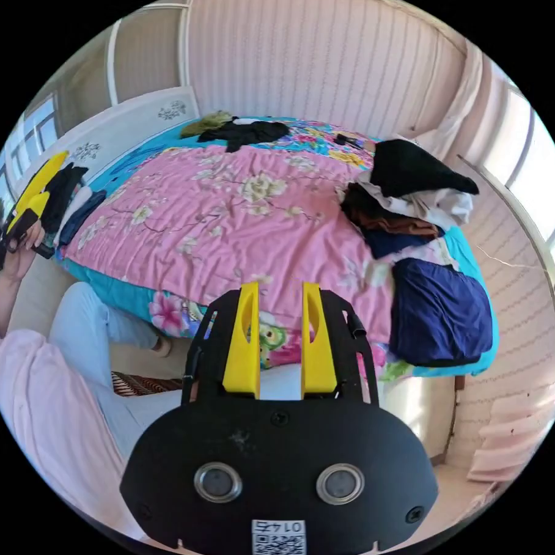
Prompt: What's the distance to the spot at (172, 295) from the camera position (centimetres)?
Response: 36.8 centimetres

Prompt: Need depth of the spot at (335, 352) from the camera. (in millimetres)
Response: 70 millimetres

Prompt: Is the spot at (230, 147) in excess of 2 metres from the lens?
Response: no

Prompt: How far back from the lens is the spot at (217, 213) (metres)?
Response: 0.481 metres

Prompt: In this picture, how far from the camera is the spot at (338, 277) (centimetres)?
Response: 37.8 centimetres

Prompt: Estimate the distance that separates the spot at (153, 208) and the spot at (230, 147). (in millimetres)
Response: 573 millimetres

